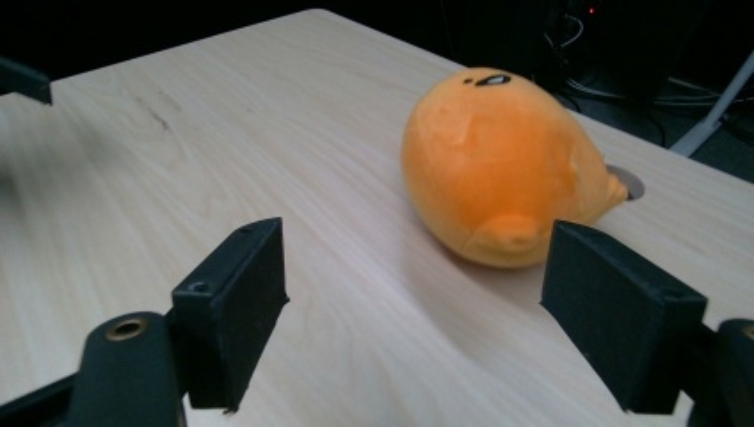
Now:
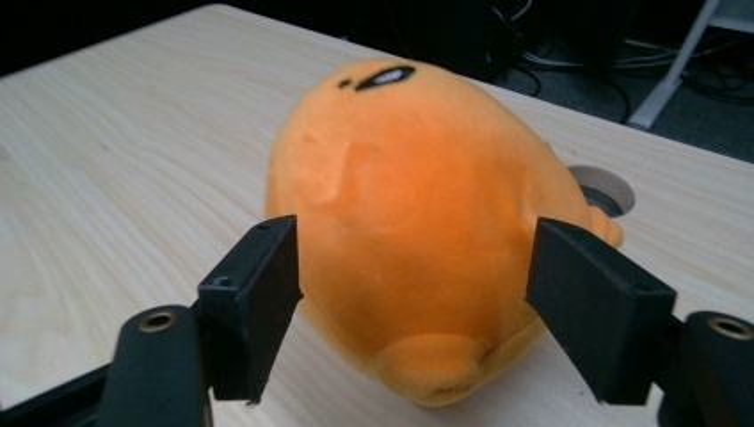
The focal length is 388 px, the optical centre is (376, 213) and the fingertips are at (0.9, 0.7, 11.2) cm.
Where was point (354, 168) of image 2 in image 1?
[476, 128]
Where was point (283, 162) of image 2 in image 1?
[425, 123]
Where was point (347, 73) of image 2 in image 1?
[469, 75]
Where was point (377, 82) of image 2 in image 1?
[489, 82]
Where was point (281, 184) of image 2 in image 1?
[424, 134]
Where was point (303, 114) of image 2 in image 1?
[438, 96]
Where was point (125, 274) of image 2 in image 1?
[279, 193]
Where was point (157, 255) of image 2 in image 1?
[300, 184]
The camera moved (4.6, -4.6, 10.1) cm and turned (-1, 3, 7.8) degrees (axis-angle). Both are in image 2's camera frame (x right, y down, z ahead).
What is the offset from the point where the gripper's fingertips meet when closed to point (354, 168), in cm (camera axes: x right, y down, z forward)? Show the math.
Same point in image 1: (476, 128)
Lens distortion: small
Without the rotation = (476, 128) rotated by (1, -3, -7.8) degrees = (442, 111)
Parallax in x = 442 − 354 = 88 px
Pixels from centre = 442 − 376 = 66 px
Depth = (focal length × move right − pixels from centre × move ahead) ÷ parallax = (388 × 4.6 − 66 × 10.1) ÷ 88 = (1784.8 − 666.6) ÷ 88 = 1118.2 ÷ 88 = 12.7 cm
Right of the camera = (x − centre x) × depth ÷ focal length = (354 − 376) × 12.7 ÷ 388 = -0.7 cm
Down from the camera = (y − centre y) × depth ÷ focal length = (168 − 213) × 12.7 ÷ 388 = -1.5 cm
From the fingertips = (right, down, depth) − fingertips = (-0.7, -1.5, 12.7) − (0.9, 0.7, 11.2) = (-1.6, -2.2, 1.5) cm
Is that point where the fingertips would close? no
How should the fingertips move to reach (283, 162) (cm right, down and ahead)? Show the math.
Same point in image 1: (425, 123)
Lens distortion: small
Without the rotation = (425, 123) rotated by (1, -3, -7.8) degrees = (392, 112)
Parallax in x = 392 − 283 = 109 px
Pixels from centre = 392 − 376 = 16 px
Depth = (focal length × move right − pixels from centre × move ahead) ÷ parallax = (388 × 4.6 − 16 × 10.1) ÷ 109 = (1784.8 − 161.6) ÷ 109 = 1623.2 ÷ 109 = 14.9 cm
Right of the camera = (x − centre x) × depth ÷ focal length = (283 − 376) × 14.9 ÷ 388 = -3.6 cm
Down from the camera = (y − centre y) × depth ÷ focal length = (162 − 213) × 14.9 ÷ 388 = -2.0 cm
From the fingertips = (right, down, depth) − fingertips = (-3.6, -2.0, 14.9) − (0.9, 0.7, 11.2) = (-4.5, -2.7, 3.7) cm
Is that point where the fingertips would close? no
